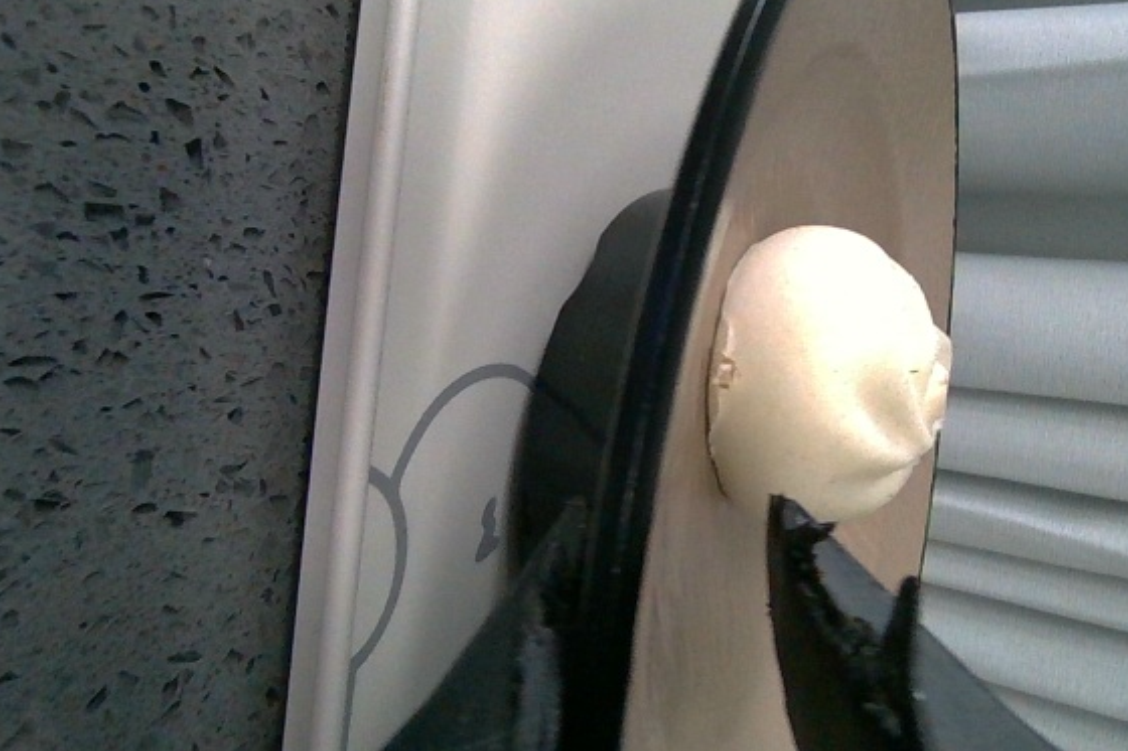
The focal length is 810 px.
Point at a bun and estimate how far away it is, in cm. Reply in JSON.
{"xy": [828, 369], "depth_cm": 13.4}
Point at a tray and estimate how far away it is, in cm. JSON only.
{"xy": [472, 131], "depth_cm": 12.4}
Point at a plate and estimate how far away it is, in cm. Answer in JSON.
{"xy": [844, 91], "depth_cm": 16.1}
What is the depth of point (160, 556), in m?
0.090
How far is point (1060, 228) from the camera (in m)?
0.369
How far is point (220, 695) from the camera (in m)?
0.098
